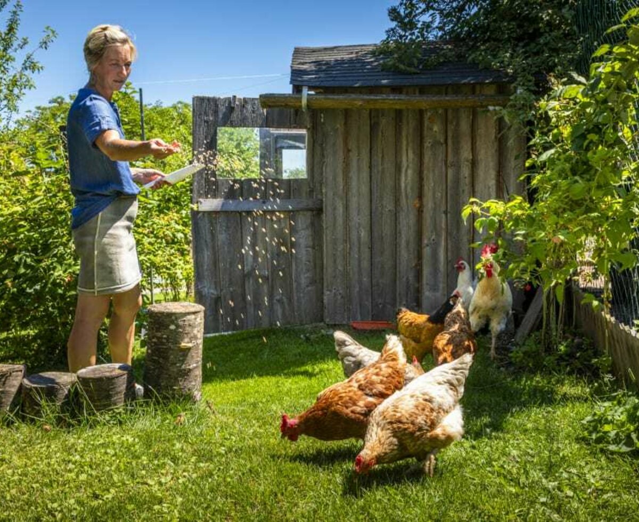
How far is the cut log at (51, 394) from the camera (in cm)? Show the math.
Opposite edges: (21, 382), (75, 382)
True size ≈ 33.9 cm
Size in pixels = 75 - 21 = 54 px
Focal length ≈ 600 px
Depth = focal length · true size / size in pixels = 600 · 33.9 / 54 = 376.7 cm
